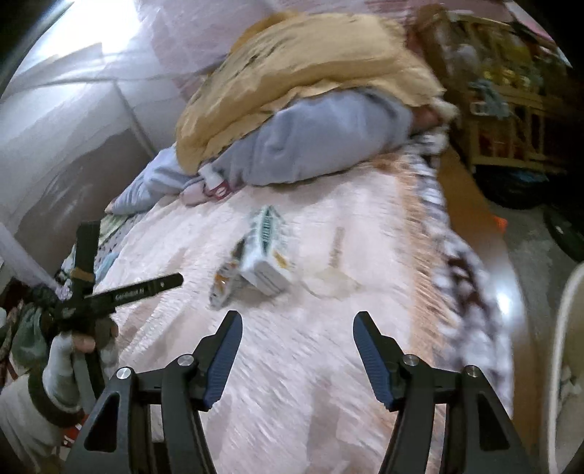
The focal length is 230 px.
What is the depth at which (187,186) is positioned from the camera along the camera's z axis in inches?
25.02

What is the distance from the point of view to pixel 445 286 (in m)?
0.162

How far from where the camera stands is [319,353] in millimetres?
170

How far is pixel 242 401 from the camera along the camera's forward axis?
16.2cm

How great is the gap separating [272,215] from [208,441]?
0.886 feet

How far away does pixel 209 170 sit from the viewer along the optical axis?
521mm

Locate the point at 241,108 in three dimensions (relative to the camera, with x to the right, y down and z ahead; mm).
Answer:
(-108, -313, 382)

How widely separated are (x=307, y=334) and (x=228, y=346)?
106 mm

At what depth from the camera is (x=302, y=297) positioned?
230mm

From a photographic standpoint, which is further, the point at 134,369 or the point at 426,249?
the point at 134,369

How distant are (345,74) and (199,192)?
485 mm

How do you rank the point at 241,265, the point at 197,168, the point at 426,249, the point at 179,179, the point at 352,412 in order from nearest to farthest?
1. the point at 352,412
2. the point at 426,249
3. the point at 241,265
4. the point at 197,168
5. the point at 179,179

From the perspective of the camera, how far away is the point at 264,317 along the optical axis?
0.233 meters

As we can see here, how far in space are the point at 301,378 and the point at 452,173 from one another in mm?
345

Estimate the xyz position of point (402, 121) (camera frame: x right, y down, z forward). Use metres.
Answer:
(0.162, -0.206, 0.262)

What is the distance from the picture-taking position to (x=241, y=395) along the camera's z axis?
0.547 feet

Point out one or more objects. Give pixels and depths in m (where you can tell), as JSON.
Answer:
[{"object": "clear wrapper", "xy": [334, 281]}, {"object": "wooden rack", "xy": [511, 108]}, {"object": "carton", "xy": [264, 263], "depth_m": 0.217}, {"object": "white bin", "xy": [569, 349]}]

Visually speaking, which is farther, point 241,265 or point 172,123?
point 172,123
